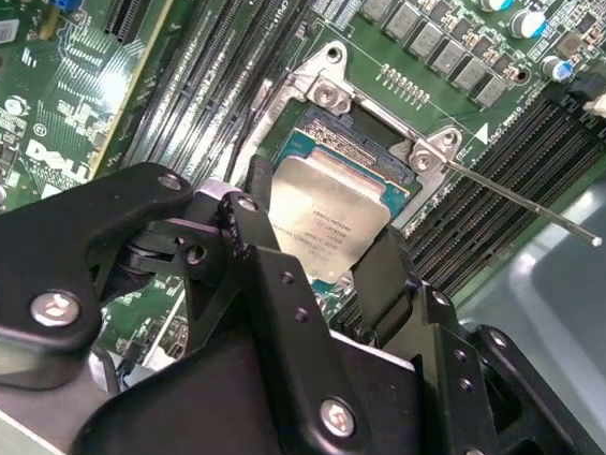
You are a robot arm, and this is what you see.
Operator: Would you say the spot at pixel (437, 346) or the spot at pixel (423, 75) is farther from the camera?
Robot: The spot at pixel (423, 75) is further away.
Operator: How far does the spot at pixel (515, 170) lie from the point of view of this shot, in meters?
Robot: I'd say 0.173m.
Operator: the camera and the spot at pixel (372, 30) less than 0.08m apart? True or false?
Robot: false
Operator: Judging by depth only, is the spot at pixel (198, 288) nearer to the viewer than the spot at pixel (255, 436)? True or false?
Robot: false
